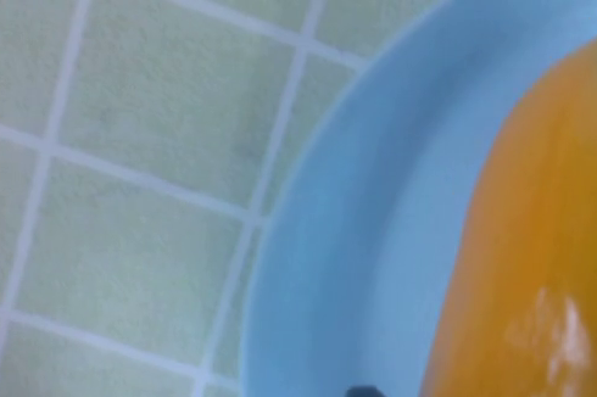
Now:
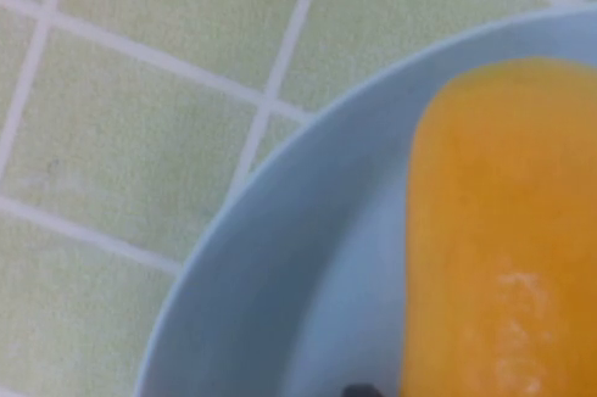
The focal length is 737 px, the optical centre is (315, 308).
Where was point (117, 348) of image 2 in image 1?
[176, 285]
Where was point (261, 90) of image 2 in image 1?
[298, 31]
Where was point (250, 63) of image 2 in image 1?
[288, 4]
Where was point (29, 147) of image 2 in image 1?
[84, 98]
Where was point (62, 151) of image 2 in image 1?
[115, 100]
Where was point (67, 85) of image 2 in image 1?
[116, 35]
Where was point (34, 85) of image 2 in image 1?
[85, 37]
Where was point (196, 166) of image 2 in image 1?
[242, 107]
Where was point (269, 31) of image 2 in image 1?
out of view
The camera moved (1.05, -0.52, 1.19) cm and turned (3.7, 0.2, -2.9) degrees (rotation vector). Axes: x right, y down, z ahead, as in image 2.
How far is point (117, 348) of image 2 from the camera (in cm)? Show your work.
Match in image 1: (176, 285)
Lens distortion: small
With the camera's turn undone = (176, 285) rotated by (-3.7, -0.2, 2.9) degrees = (174, 326)
Parallax in x = 174 - 117 = 57 px
Pixels from centre = 174 - 315 = -141 px
Depth = (focal length * move right - pixels from centre * move ahead) / parallax = (737 * 1.05 - (-141) * 1.19) / 57 = (773.85 - (-167.79)) / 57 = 941.64 / 57 = 16.5 cm
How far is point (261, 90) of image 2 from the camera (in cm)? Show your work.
Match in image 1: (298, 31)
Lens distortion: small
With the camera's turn undone = (298, 31) rotated by (-3.7, -0.2, 2.9) degrees = (308, 84)
Parallax in x = 308 - 261 = 47 px
Pixels from centre = 308 - 315 = -7 px
Depth = (focal length * move right - pixels from centre * move ahead) / parallax = (737 * 1.05 - (-7) * 1.19) / 47 = (773.85 - (-8.33)) / 47 = 782.18 / 47 = 16.6 cm
